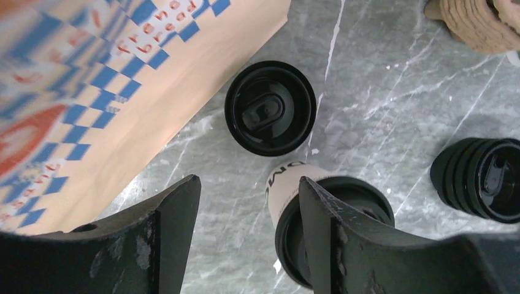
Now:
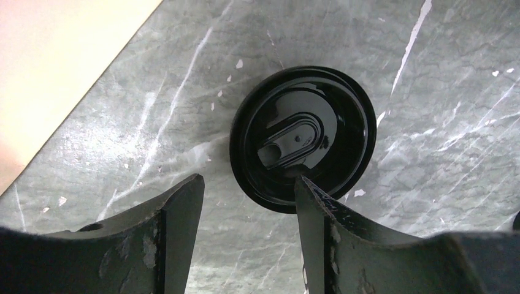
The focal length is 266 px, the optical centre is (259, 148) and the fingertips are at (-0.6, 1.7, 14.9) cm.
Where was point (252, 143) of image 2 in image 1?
[239, 113]
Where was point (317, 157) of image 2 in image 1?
[282, 123]
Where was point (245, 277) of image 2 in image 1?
[240, 222]
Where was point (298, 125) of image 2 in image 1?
[267, 101]
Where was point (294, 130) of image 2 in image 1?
[264, 105]
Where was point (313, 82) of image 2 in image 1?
[273, 72]
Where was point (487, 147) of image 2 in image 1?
[396, 116]
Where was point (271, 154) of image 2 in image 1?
[251, 119]
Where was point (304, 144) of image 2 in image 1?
[272, 114]
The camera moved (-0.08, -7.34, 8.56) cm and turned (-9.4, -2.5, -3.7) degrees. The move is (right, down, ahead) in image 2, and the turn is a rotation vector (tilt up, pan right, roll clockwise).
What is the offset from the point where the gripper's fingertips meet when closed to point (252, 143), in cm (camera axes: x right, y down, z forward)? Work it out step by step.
Match in image 1: (239, 113)
Lens distortion: small
With the camera's turn undone = (239, 113) rotated by (9.4, 2.5, 3.7) degrees = (254, 66)
Parallax in y = 66 − 143 = -77 px
Pixels from centre = 66 − 148 = -82 px
Depth = (focal length × move down − pixels from centre × move ahead) ÷ parallax = (266 × (-7.34) − (-82) × 8.56) ÷ (-77) = (-1952.44 − (-701.92)) ÷ (-77) = -1250.52 ÷ (-77) = 16.2 cm
Right of the camera = (x − centre x) × depth ÷ focal length = (252 − 259) × 16.2 ÷ 266 = -0.4 cm
Down from the camera = (y − centre y) × depth ÷ focal length = (143 − 148) × 16.2 ÷ 266 = -0.3 cm
Offset = (right, down, depth) − fingertips = (-0.4, -0.3, 16.2) − (-0.6, 1.7, 14.9) = (0.2, -2.0, 1.3) cm
If I closed now, would that point be between the fingertips? no
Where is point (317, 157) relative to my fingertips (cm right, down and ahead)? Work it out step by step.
Match in image 1: (282, 123)
Lens distortion: small
With the camera's turn undone = (282, 123) rotated by (9.4, 2.5, 3.7) degrees = (298, 80)
Parallax in y = 80 − 157 = -77 px
Pixels from centre = 80 − 148 = -68 px
Depth = (focal length × move down − pixels from centre × move ahead) ÷ parallax = (266 × (-7.34) − (-68) × 8.56) ÷ (-77) = (-1952.44 − (-582.08)) ÷ (-77) = -1370.36 ÷ (-77) = 17.8 cm
Right of the camera = (x − centre x) × depth ÷ focal length = (317 − 259) × 17.8 ÷ 266 = 3.9 cm
Down from the camera = (y − centre y) × depth ÷ focal length = (157 − 148) × 17.8 ÷ 266 = 0.6 cm
Offset = (right, down, depth) − fingertips = (3.9, 0.6, 17.8) − (-0.6, 1.7, 14.9) = (4.5, -1.1, 2.9) cm
If I closed now, would that point be between the fingertips? no
